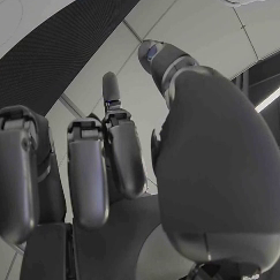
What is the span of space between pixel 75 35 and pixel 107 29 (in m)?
0.41

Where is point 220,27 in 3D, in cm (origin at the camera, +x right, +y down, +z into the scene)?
(75.0, -82.3, 115.1)

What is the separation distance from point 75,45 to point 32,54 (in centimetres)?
26.1

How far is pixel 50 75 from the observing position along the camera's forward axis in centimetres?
46.1

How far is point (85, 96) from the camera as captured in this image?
3.820 feet

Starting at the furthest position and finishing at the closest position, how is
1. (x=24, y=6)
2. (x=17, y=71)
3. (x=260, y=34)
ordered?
(x=260, y=34) → (x=17, y=71) → (x=24, y=6)

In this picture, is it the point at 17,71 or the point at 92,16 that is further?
the point at 92,16

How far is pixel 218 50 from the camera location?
4.044 ft

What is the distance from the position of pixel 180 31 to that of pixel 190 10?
20.0cm

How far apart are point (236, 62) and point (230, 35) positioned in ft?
0.75

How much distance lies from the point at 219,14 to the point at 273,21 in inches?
22.54

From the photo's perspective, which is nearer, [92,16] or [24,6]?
[24,6]

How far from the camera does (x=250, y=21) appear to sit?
1.03m

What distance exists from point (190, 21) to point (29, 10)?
1.43 meters

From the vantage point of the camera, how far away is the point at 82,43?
551 millimetres

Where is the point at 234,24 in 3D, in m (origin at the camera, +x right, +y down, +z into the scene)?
(0.882, -0.836, 1.101)

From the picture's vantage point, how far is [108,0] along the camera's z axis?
0.46 m

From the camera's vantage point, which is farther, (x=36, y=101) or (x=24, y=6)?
(x=36, y=101)

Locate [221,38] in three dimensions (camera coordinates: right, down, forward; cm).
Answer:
(76.4, -74.0, 118.4)

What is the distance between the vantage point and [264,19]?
38.13 inches

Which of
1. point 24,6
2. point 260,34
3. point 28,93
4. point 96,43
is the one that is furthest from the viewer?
point 260,34

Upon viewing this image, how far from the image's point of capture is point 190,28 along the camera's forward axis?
1.23 metres

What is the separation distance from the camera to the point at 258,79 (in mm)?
2740
